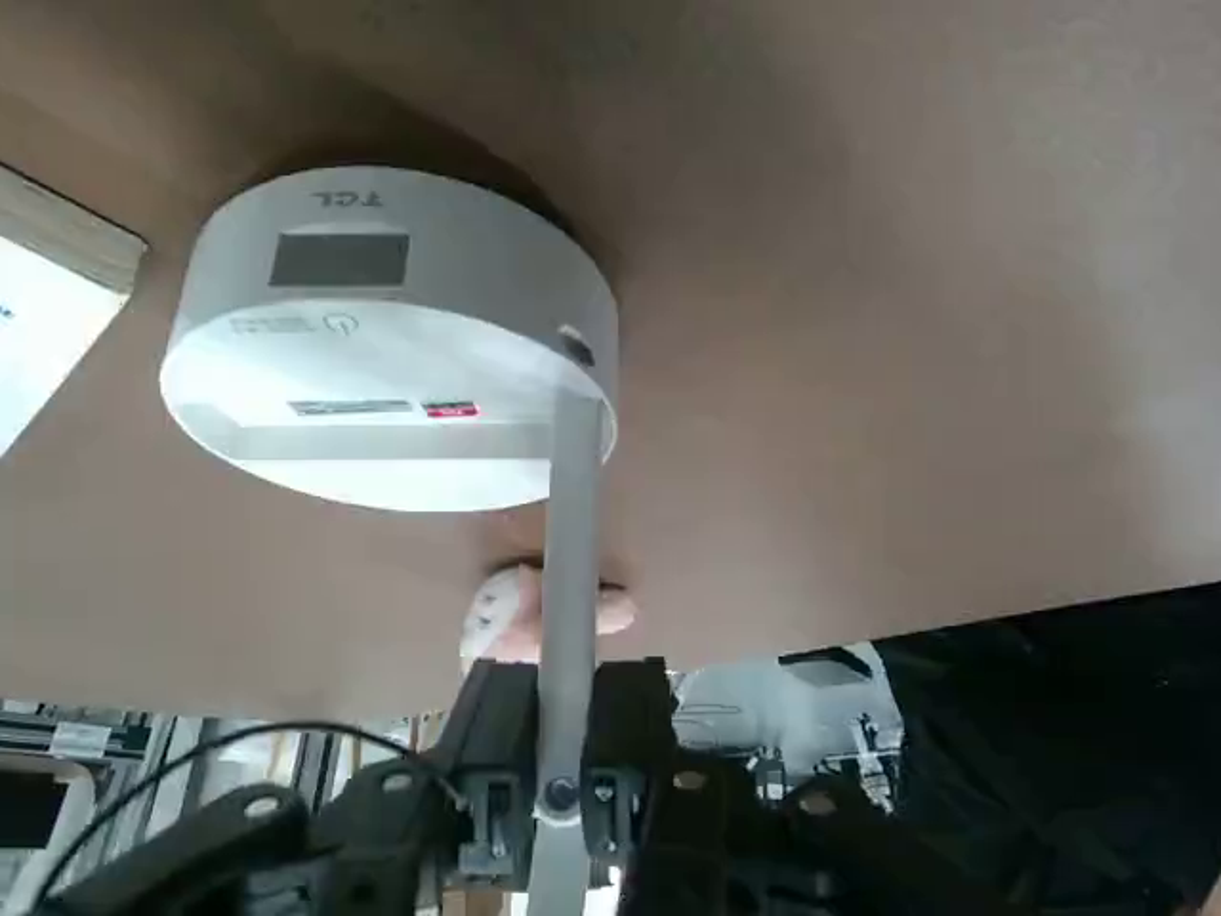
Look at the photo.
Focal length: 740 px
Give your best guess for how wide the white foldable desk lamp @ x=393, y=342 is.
0.105 m
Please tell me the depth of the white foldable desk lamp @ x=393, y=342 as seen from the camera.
0.168 m
